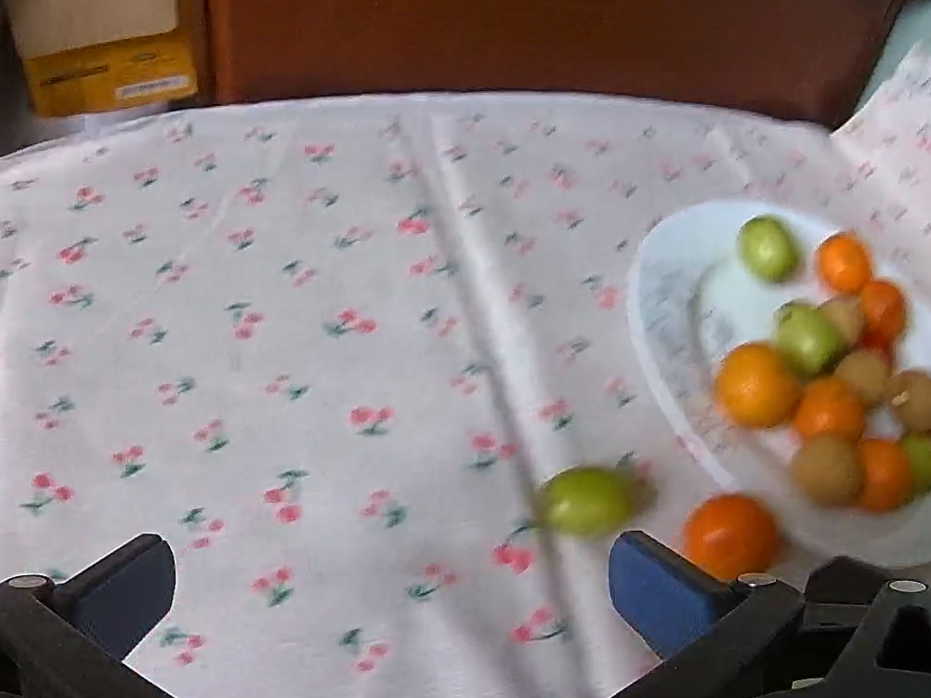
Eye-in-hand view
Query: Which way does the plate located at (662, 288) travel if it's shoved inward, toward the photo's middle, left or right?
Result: Left.
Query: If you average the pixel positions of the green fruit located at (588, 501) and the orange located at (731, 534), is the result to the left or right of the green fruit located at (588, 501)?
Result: Right.
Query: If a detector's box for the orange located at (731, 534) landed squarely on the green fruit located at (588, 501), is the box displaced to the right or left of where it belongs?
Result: Left.
